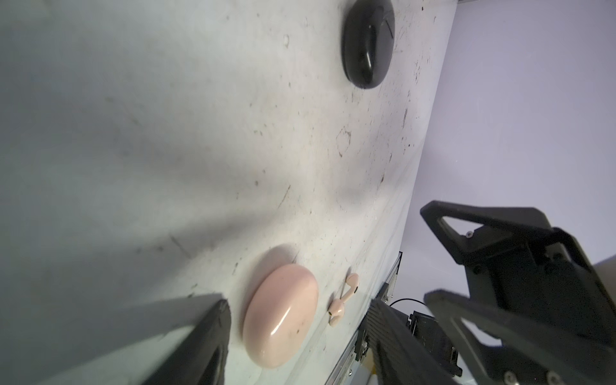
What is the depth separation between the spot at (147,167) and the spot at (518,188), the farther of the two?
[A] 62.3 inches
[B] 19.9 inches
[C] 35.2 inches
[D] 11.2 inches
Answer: [B]
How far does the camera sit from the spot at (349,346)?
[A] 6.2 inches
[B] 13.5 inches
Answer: [B]
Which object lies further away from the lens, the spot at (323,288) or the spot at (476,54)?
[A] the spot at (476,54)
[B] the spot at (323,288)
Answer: [A]
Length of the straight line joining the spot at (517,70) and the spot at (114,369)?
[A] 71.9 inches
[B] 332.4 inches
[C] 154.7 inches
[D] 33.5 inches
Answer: [D]
